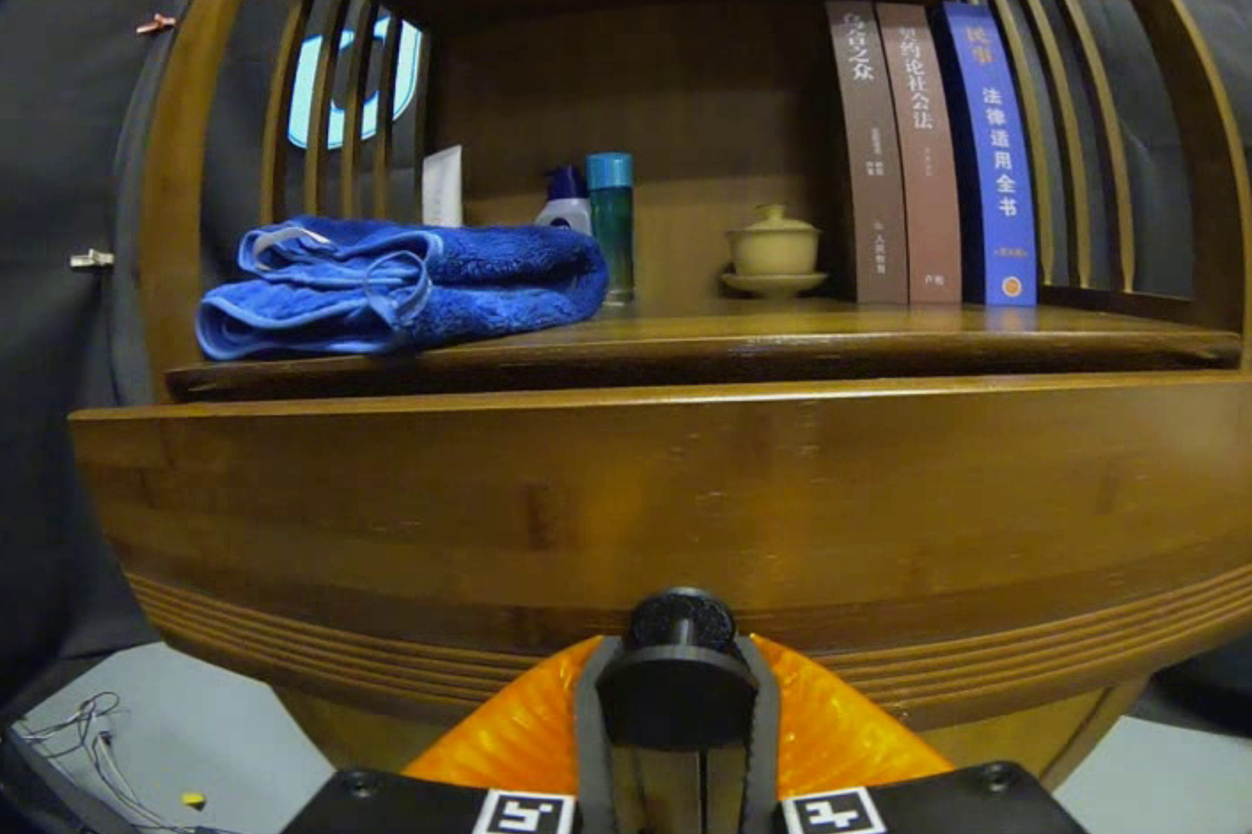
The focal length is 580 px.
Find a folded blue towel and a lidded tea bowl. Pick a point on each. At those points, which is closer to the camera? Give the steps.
Folded blue towel: pixel (396, 283), depth ≈ 20.8 cm
Lidded tea bowl: pixel (774, 247), depth ≈ 42.4 cm
Depths: 20.8 < 42.4
Closer to the camera: folded blue towel
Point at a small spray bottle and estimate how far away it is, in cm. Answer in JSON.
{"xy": [563, 203], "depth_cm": 45.9}
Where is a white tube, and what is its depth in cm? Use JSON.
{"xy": [442, 185], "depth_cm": 43.3}
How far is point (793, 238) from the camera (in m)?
0.423
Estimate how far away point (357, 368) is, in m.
0.199
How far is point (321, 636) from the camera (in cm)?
16.7
